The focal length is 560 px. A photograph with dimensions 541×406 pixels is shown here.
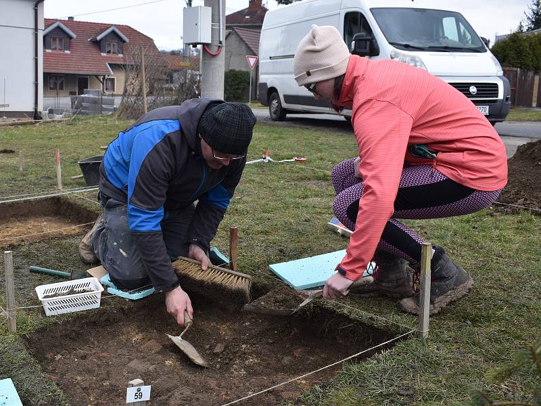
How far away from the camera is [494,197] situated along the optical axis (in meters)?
2.85

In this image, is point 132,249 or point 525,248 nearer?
point 132,249

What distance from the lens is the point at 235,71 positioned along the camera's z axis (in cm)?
3020

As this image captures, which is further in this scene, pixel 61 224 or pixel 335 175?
pixel 61 224

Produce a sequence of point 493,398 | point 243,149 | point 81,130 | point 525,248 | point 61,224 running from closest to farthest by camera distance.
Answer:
point 493,398 → point 243,149 → point 525,248 → point 61,224 → point 81,130

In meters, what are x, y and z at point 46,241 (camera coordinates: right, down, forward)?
(-1.79, 0.30, 4.43)

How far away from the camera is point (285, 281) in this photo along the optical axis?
3490 millimetres

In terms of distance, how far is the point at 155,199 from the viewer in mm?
2826

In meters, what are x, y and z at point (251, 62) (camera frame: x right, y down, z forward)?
(-0.66, -4.97, 19.69)

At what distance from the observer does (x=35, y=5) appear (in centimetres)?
1634

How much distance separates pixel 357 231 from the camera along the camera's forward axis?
7.70 feet

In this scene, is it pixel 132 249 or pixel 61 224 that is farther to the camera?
pixel 61 224

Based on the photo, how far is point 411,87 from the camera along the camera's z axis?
257 cm

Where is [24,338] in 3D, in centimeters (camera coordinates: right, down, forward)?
(-122, 67, 275)

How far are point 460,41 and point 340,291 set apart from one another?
9258 millimetres

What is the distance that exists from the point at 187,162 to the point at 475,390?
2059mm

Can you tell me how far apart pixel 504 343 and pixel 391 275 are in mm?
729

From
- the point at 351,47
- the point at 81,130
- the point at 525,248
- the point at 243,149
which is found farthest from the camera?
the point at 81,130

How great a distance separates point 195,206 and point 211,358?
1.36 metres

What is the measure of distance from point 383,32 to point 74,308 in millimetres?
8397

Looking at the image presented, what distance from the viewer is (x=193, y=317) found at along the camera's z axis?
3.25 meters

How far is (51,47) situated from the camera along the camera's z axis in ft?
134

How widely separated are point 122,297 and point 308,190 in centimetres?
324
